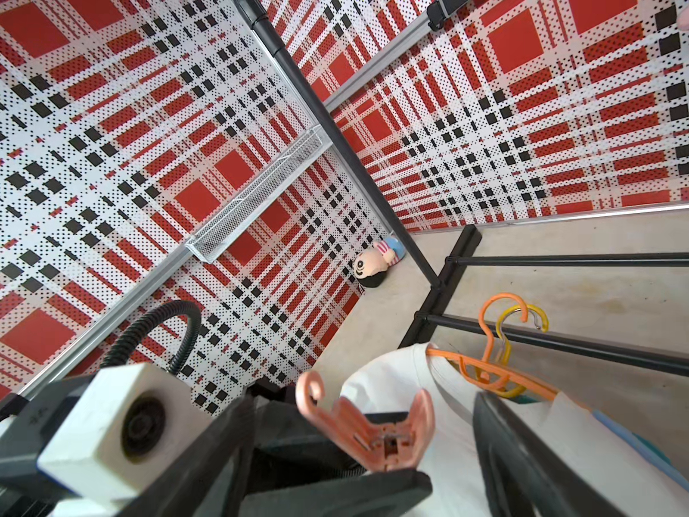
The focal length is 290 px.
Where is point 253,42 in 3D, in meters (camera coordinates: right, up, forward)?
(-0.239, 0.533, 0.774)

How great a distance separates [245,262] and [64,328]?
348 mm

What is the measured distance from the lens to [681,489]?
0.604 feet

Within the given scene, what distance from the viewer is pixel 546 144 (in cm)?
55.7

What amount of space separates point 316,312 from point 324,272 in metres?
0.114

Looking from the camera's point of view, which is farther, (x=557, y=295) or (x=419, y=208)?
(x=419, y=208)

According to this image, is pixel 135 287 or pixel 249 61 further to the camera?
pixel 249 61

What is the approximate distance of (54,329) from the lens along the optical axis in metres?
0.571

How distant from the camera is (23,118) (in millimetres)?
542

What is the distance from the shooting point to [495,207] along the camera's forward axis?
2.429 ft

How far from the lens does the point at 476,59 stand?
1.709 ft

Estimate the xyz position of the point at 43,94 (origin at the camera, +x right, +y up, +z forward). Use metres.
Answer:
(-0.546, 0.277, 0.555)

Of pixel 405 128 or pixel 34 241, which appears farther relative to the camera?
pixel 405 128

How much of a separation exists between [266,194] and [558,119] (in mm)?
642

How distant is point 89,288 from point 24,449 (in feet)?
2.061

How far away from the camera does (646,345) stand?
1.182 ft

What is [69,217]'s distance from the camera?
0.579m
